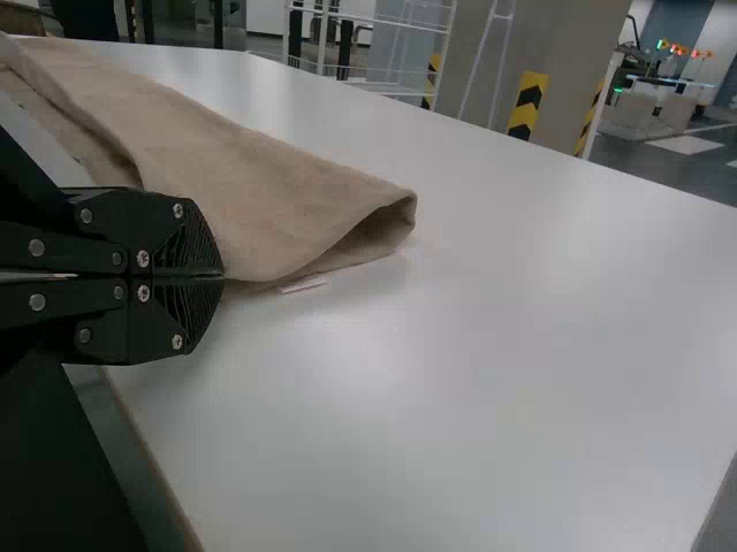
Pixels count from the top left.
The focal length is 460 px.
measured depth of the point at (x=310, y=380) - 0.193m
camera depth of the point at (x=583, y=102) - 2.615m
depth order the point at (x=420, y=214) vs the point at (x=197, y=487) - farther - the point at (x=420, y=214)
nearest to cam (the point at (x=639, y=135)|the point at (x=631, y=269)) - the point at (x=631, y=269)
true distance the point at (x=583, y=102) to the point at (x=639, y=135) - 4.333m
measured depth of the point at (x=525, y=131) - 2.335m
